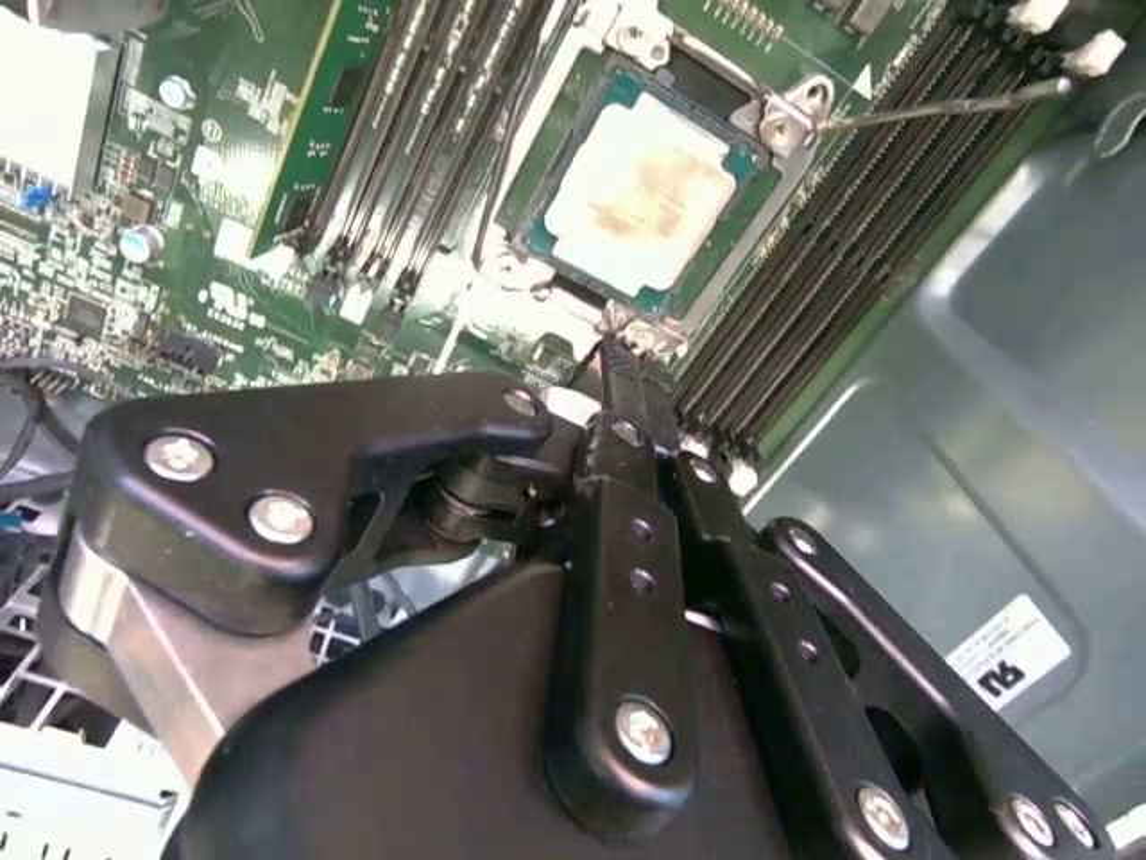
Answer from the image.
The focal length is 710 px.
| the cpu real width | 1.7 inches |
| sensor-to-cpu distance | 7.7 inches |
